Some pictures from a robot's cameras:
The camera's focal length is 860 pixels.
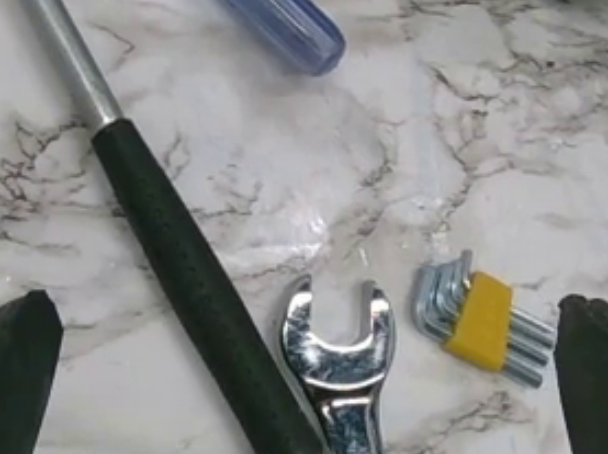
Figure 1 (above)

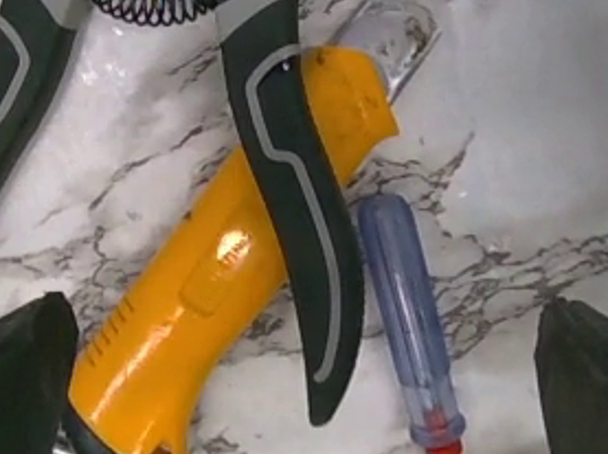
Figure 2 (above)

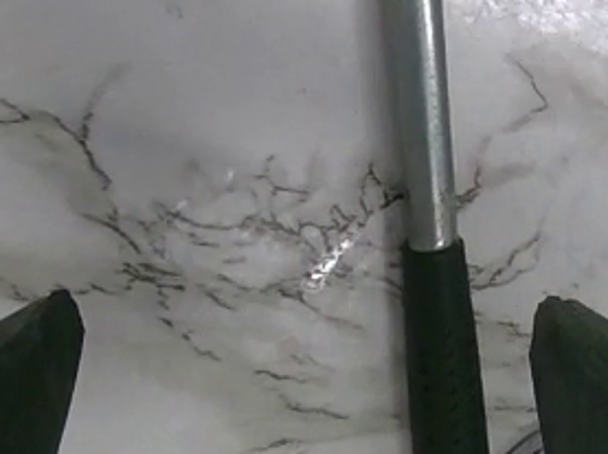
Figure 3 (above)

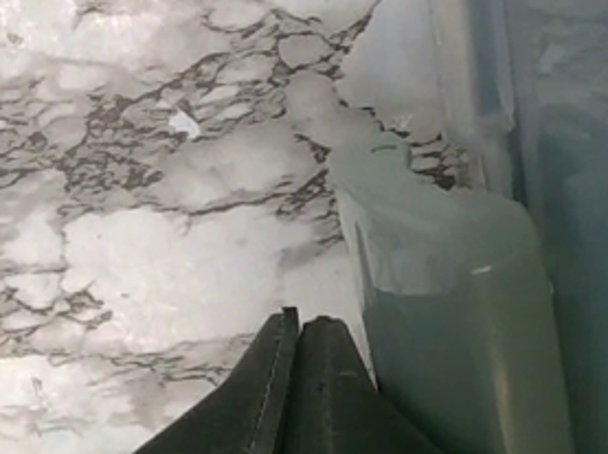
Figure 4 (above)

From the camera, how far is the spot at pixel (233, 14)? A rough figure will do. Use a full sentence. The distance between the lens and the spot at pixel (233, 14) is 211mm.
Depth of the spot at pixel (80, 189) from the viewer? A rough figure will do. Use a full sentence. From the viewpoint of this photo, the spot at pixel (80, 189) is 226mm away.
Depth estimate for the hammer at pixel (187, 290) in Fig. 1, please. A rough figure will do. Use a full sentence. The depth of the hammer at pixel (187, 290) in Fig. 1 is 274mm.
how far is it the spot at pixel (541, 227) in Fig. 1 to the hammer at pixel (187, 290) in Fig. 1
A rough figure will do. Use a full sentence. The direct distance between the spot at pixel (541, 227) in Fig. 1 and the hammer at pixel (187, 290) in Fig. 1 works out to 151mm.
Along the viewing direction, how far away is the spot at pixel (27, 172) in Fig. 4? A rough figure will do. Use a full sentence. From the look of it, the spot at pixel (27, 172) in Fig. 4 is 224mm from the camera.
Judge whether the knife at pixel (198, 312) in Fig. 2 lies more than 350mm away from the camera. No.
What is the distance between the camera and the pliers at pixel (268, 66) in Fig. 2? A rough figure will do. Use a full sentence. Seen from the camera, the pliers at pixel (268, 66) in Fig. 2 lies at a depth of 191mm.
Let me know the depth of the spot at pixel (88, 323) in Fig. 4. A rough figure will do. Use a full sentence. The depth of the spot at pixel (88, 323) in Fig. 4 is 238mm.
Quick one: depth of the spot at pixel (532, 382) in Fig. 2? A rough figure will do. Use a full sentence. The camera sees the spot at pixel (532, 382) in Fig. 2 at a depth of 243mm.
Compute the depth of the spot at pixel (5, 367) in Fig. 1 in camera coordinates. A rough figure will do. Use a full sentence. The camera sees the spot at pixel (5, 367) in Fig. 1 at a depth of 129mm.
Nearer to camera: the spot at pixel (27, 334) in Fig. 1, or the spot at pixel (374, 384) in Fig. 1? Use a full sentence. Comparing how far the spot at pixel (27, 334) in Fig. 1 and the spot at pixel (374, 384) in Fig. 1 are from the camera, the nearer is the spot at pixel (27, 334) in Fig. 1.
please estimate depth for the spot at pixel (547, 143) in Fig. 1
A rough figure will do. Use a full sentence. The distance between the camera and the spot at pixel (547, 143) in Fig. 1 comes out to 352mm.
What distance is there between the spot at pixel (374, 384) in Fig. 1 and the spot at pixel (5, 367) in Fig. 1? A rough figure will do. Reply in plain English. Straight-line distance, the spot at pixel (374, 384) in Fig. 1 to the spot at pixel (5, 367) in Fig. 1: 186mm.
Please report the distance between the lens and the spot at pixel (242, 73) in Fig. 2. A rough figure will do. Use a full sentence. Measured from the camera, the spot at pixel (242, 73) in Fig. 2 is 192mm away.
